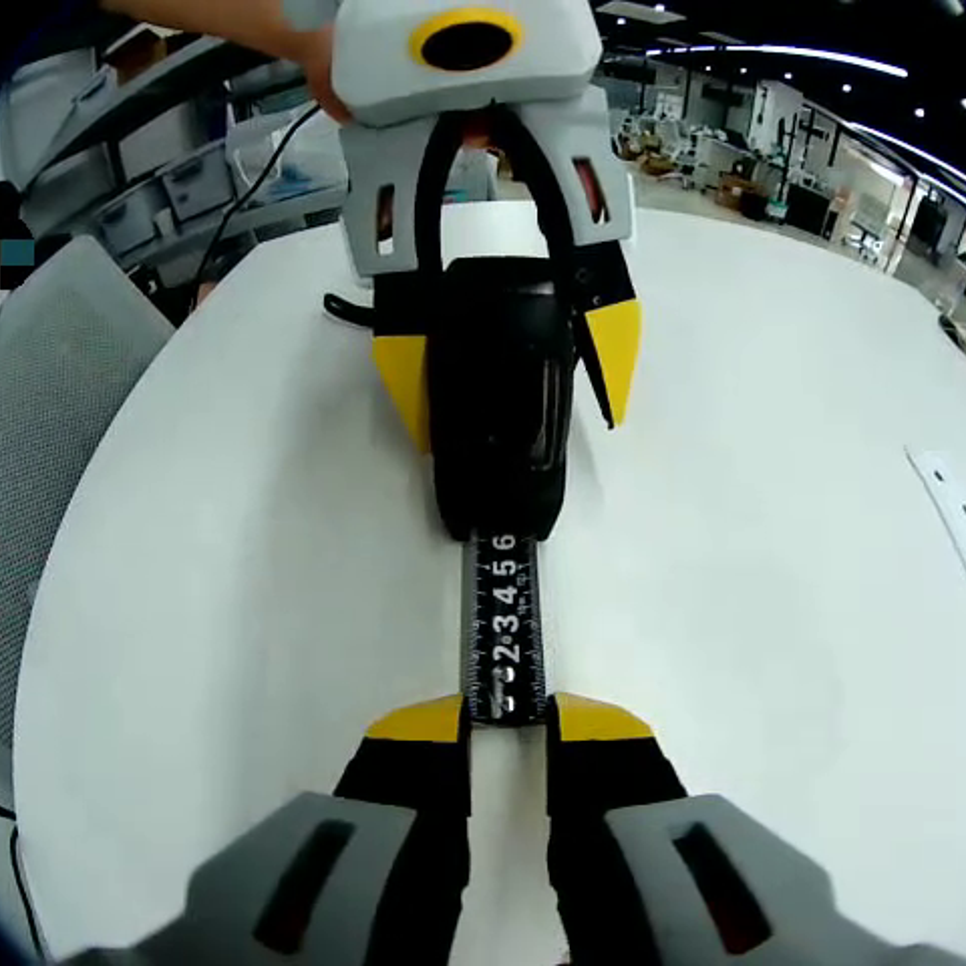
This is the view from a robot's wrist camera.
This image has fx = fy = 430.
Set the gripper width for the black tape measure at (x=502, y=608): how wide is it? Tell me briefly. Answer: Side to side, the width of the black tape measure at (x=502, y=608) is about 2.3 centimetres.
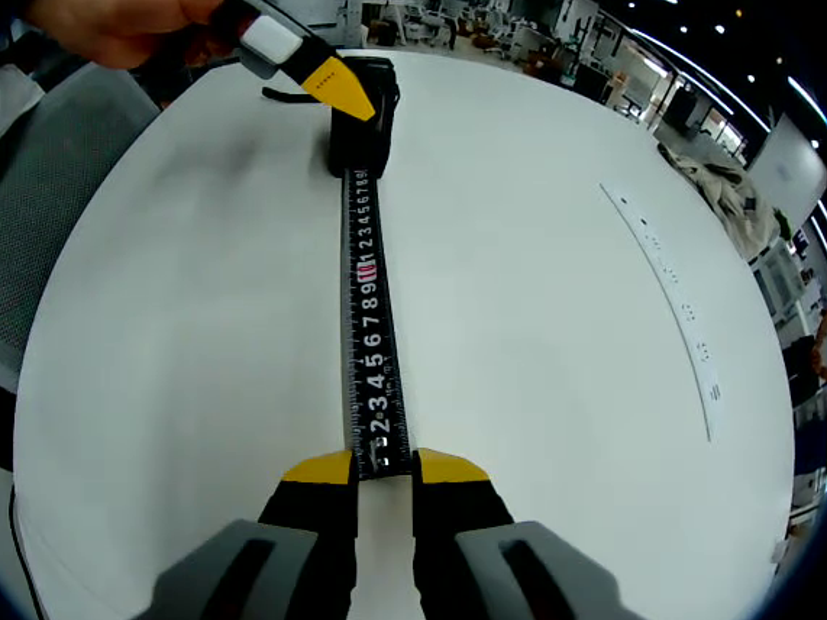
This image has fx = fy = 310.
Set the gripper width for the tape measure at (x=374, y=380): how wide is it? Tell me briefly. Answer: Side to side, the width of the tape measure at (x=374, y=380) is about 2.3 centimetres.
